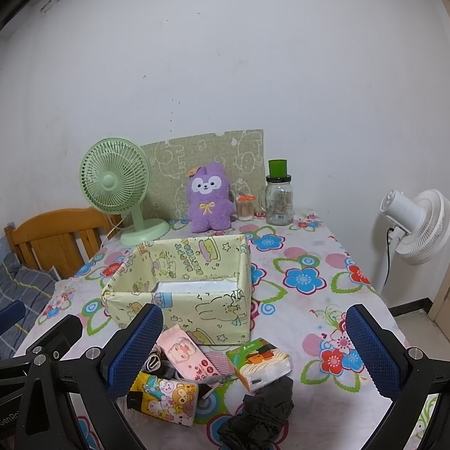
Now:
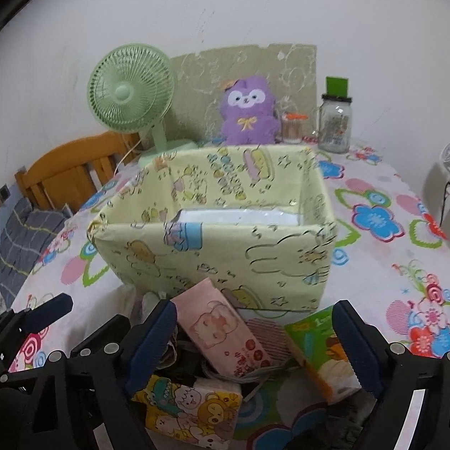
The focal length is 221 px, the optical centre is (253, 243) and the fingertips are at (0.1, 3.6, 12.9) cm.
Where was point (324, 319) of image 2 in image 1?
[249, 346]
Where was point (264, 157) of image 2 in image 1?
[212, 245]
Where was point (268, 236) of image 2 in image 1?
[205, 298]
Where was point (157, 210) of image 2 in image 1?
[142, 283]
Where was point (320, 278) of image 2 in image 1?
[241, 321]
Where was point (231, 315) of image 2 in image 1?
[192, 345]
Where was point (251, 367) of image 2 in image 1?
[205, 376]
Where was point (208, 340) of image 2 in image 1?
[178, 358]
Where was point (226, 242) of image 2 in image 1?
[184, 302]
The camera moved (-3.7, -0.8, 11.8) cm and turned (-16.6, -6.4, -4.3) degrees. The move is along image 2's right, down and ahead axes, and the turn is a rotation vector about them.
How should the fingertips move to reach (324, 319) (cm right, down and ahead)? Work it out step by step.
Match in image 1: (249, 346)
Lens distortion: too large to triangulate
Depth ≈ 15.4 cm
Right of the camera ≈ 5.4 cm
Down from the camera ≈ 5.8 cm
From the fingertips = (right, down, depth) - fingertips = (5.4, 5.8, 15.4) - (0.1, 3.6, 12.9) = (5.3, 2.2, 2.5) cm
If I closed now, would that point be between the fingertips? no
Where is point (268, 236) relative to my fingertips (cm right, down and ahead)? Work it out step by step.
Match in image 1: (205, 298)
Lens distortion: too large to triangulate
Depth ≈ 13.0 cm
Right of the camera = (x - centre x) * depth / focal length = (268 - 253) * 13.0 / 221 = 0.9 cm
Down from the camera = (y - centre y) * depth / focal length = (236 - 243) * 13.0 / 221 = -0.4 cm
From the fingertips = (right, down, depth) - fingertips = (0.9, -0.4, 13.0) - (0.1, 3.6, 12.9) = (0.8, -4.0, 0.1) cm
If I closed now, would that point be between the fingertips? no
